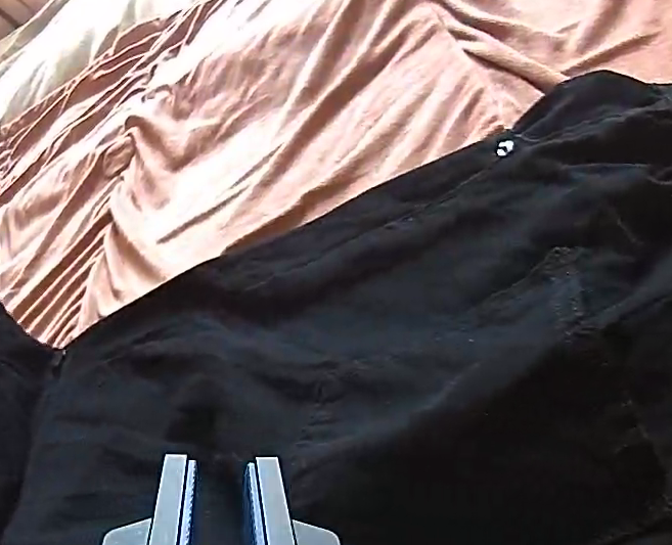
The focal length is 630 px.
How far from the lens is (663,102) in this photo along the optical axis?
0.246m

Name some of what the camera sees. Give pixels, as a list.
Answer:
- black pants (533, 342)

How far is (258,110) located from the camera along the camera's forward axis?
1.941 feet

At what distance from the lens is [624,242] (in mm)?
211

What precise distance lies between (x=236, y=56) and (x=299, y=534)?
0.649 metres

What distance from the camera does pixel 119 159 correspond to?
0.715 metres

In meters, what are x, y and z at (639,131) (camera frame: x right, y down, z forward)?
(0.126, -0.058, 0.240)

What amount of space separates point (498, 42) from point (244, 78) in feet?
0.943

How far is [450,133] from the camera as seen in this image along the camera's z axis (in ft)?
1.352

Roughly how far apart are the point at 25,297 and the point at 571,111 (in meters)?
0.563

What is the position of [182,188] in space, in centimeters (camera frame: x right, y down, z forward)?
(-14.0, -7.8, 58.2)

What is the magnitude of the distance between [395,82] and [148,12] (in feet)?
2.327

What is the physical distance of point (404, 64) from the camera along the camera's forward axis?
511 millimetres

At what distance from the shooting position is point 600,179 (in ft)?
0.760

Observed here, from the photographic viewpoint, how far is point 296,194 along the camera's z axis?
0.465 metres
